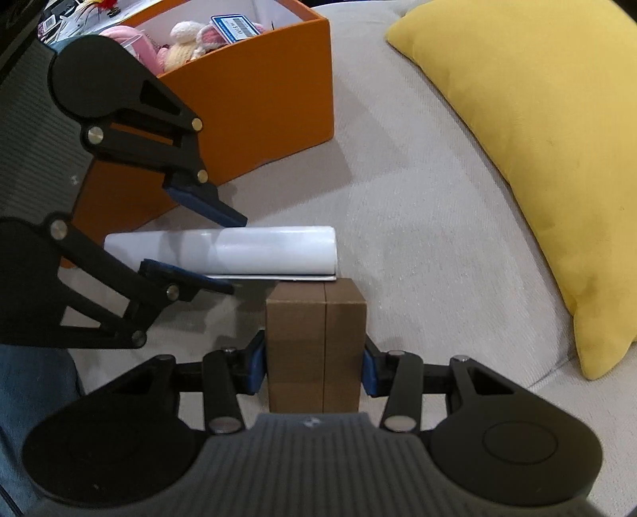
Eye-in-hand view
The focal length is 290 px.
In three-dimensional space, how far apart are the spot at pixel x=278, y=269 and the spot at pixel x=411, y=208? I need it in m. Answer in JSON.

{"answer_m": 0.100}

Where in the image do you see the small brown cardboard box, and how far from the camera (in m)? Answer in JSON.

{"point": [317, 350], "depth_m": 0.113}

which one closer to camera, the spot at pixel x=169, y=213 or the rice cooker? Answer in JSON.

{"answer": null}

